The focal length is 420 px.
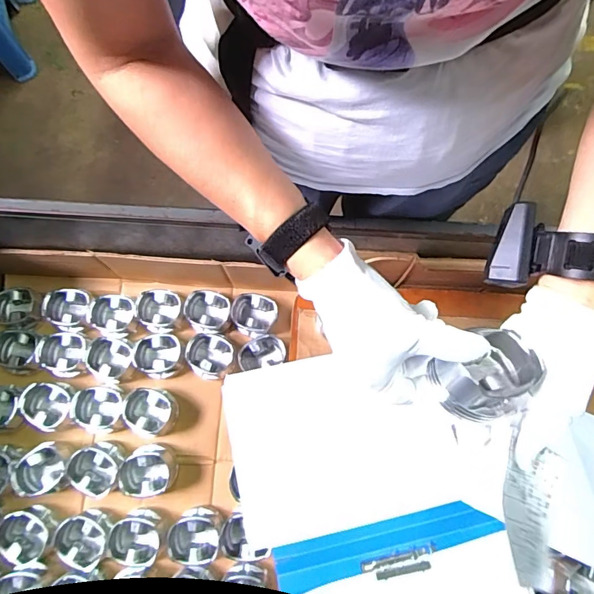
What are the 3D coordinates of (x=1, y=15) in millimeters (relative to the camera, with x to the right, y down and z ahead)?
(-899, -858, 1279)

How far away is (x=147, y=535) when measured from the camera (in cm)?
61.0

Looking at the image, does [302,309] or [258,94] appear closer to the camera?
[258,94]

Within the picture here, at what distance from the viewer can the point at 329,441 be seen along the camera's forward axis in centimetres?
60.4

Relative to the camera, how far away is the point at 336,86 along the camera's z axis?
0.30 m

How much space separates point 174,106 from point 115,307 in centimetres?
48.7

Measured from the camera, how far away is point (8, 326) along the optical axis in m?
0.69

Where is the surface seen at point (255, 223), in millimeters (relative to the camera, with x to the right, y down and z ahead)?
(-31, -55, 315)

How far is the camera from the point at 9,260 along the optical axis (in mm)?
672

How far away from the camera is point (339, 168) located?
372 mm

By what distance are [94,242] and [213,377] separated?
276 mm

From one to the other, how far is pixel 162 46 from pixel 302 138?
0.12 meters

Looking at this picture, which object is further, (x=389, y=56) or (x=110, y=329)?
(x=110, y=329)

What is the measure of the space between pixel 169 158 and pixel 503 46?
9.69 inches

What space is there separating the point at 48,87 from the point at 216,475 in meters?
1.44

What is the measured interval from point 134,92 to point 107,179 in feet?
3.63

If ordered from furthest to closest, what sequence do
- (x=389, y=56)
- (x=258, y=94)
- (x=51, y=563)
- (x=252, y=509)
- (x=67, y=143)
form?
(x=67, y=143), (x=51, y=563), (x=252, y=509), (x=258, y=94), (x=389, y=56)

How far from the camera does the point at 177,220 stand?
549mm

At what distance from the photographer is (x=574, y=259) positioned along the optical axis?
1.062 ft

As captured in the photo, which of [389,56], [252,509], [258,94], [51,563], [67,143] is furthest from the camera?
[67,143]

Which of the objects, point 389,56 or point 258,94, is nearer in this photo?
point 389,56

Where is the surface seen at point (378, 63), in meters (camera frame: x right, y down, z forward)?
(0.049, -0.140, 0.252)

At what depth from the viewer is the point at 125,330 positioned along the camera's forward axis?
2.295ft
